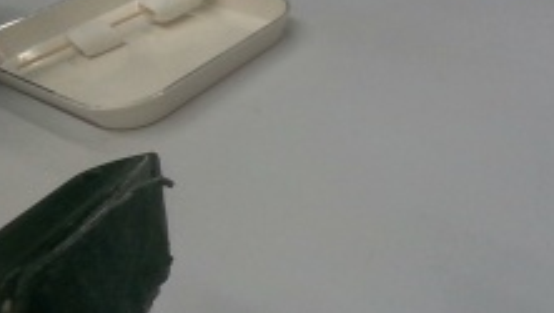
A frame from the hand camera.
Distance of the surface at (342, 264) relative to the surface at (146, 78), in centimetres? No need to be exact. ~18 centimetres
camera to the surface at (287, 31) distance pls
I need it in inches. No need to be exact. ~14 inches
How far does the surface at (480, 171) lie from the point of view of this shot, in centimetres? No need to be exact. ~23 centimetres
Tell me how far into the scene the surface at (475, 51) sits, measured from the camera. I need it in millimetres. ~312 millimetres
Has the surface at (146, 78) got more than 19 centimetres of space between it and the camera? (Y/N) Y
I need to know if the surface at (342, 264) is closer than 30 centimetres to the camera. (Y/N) Y
